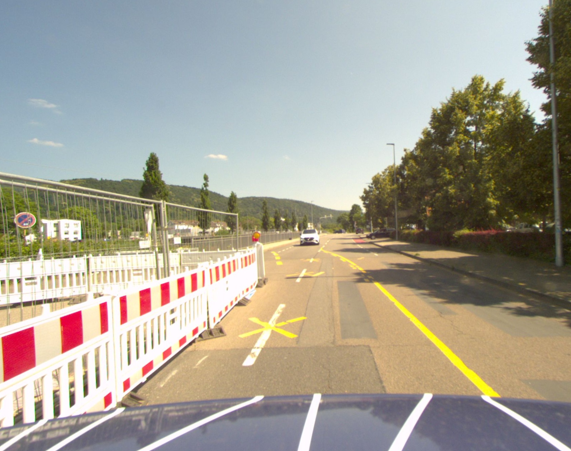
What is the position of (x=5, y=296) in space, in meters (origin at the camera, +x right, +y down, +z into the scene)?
(-6.17, 1.60, 7.99)

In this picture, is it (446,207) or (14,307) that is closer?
(14,307)

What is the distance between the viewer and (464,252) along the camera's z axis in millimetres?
16189

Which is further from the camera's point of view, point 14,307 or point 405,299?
point 14,307

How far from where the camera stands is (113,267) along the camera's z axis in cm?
893

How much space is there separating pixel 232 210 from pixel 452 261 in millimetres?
23358

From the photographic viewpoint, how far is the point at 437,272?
1139 centimetres

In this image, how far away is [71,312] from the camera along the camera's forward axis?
8006 mm

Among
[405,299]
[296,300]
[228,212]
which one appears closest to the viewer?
[405,299]

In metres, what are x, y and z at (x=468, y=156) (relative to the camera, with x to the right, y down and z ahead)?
(11.87, -4.48, 20.14)

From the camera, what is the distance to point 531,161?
418 inches

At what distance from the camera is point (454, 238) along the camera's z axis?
58.8ft

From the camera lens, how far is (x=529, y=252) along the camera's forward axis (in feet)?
36.8

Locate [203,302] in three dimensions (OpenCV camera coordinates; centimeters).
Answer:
(-117, 114, 493)

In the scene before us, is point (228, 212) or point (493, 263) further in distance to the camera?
point (228, 212)

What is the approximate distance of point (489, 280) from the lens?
29.2 feet

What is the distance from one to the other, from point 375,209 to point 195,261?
4257 cm

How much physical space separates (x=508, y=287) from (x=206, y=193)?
22.4 metres

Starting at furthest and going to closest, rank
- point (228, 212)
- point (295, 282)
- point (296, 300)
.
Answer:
point (228, 212) → point (295, 282) → point (296, 300)

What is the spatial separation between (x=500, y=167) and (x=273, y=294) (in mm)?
10585

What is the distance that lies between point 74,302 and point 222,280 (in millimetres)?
4929

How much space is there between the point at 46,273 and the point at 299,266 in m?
9.12

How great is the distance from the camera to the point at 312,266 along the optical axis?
14422 millimetres
